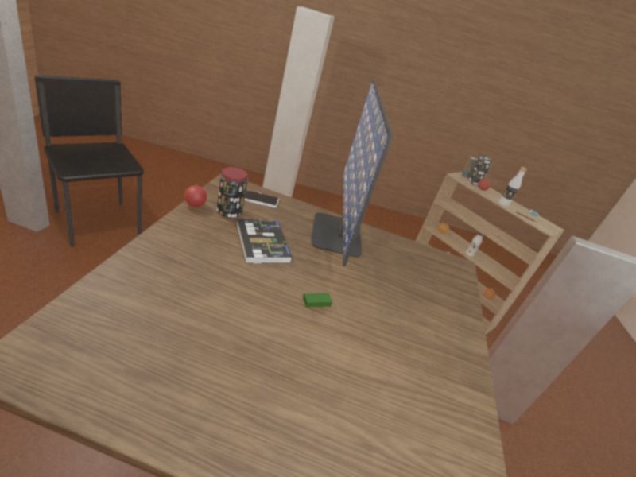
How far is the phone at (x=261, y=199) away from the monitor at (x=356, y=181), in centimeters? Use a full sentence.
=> The 3D distance between the phone at (x=261, y=199) and the monitor at (x=356, y=181) comes to 40.4 cm.
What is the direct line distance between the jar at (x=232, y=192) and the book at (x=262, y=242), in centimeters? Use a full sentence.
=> Going straight from the jar at (x=232, y=192) to the book at (x=262, y=242) covers 18.6 cm.
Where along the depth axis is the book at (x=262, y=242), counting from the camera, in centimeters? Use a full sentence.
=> By my estimate, the book at (x=262, y=242) is 117.9 cm from the camera.
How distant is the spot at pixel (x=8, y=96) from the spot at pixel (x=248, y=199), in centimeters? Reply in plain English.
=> Straight-line distance, the spot at pixel (x=248, y=199) to the spot at pixel (x=8, y=96): 147.1 cm.
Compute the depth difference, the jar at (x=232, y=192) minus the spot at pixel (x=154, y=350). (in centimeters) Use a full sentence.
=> The distance from the camera to the jar at (x=232, y=192) minus the distance to the spot at pixel (x=154, y=350) comes out to 40.9 cm.
